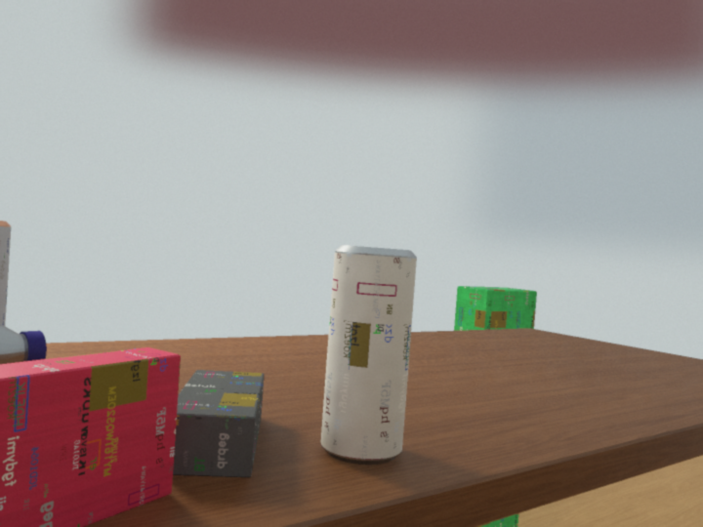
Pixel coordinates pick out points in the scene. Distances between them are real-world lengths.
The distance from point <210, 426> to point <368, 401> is 9.4cm.
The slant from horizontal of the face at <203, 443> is 90°.
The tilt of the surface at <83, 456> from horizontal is 90°.
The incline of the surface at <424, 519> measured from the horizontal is 90°.
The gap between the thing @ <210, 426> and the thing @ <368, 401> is 4.1cm.
